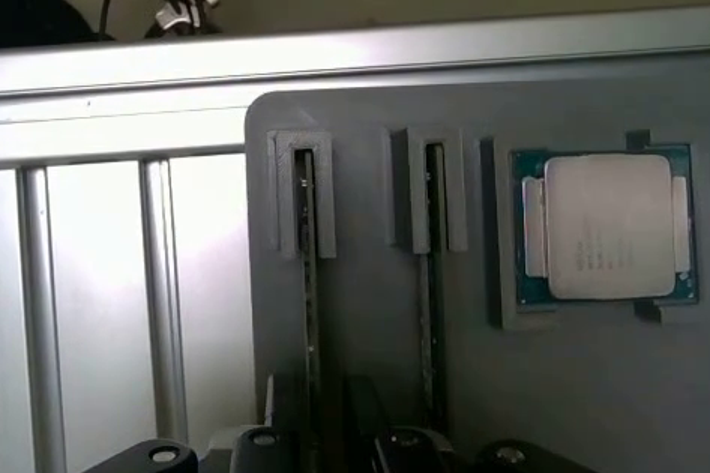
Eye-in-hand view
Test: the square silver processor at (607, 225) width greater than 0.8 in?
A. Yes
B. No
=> A
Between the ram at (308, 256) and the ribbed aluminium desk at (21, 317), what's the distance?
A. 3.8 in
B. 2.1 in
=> A
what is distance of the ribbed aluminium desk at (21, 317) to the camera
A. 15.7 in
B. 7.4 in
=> B
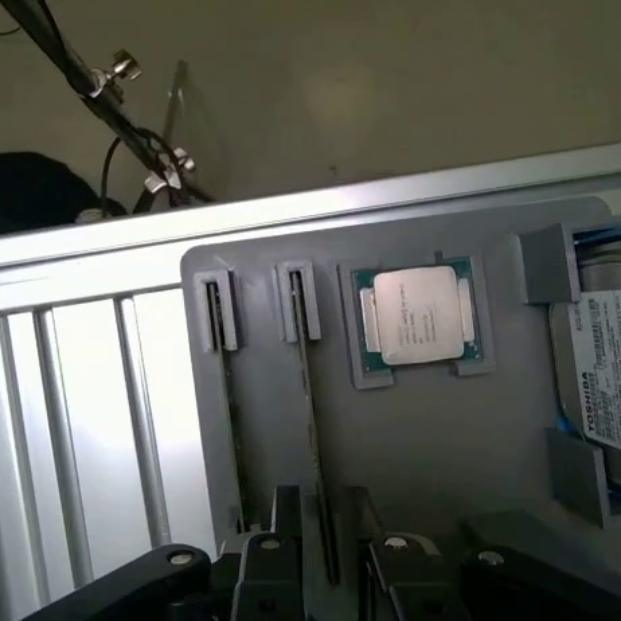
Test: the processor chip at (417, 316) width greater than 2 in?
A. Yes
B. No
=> B
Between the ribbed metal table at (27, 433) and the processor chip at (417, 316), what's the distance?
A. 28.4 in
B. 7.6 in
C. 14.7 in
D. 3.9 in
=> B
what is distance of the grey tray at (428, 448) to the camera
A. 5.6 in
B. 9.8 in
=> B
